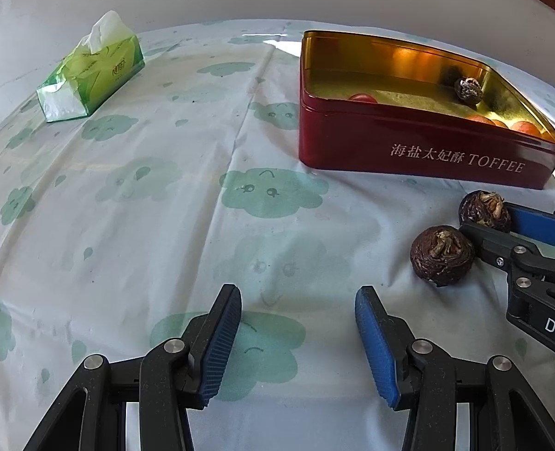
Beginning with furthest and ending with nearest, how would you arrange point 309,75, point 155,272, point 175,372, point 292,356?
point 309,75, point 155,272, point 292,356, point 175,372

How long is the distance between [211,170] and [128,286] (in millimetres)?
94

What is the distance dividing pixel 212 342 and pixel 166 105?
242mm

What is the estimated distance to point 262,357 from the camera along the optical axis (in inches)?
4.49

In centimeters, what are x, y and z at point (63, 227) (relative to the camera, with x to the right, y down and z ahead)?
(-15.3, 0.3, 16.0)

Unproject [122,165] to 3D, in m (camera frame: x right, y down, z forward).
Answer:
(-0.122, -0.045, 0.195)

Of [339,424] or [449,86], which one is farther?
[449,86]

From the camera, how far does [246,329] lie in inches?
4.81

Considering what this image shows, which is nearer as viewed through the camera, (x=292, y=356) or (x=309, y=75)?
(x=292, y=356)

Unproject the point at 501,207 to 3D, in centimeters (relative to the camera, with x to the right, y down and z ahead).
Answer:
(13.2, -1.0, 13.0)

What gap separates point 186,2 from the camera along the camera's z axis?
0.521m

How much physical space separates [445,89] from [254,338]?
0.340 meters

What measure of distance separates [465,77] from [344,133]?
25.3cm

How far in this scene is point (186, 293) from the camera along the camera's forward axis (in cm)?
13.3

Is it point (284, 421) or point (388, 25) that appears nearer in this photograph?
point (284, 421)

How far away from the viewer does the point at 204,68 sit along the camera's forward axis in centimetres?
30.5

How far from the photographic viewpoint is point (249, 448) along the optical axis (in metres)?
0.089

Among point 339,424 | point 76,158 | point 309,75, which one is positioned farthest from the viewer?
point 309,75

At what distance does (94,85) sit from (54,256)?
0.693 ft

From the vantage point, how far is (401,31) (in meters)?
0.510

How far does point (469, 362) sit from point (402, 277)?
0.229 feet

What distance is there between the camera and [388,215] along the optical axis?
0.160m

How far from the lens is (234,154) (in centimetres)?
19.6
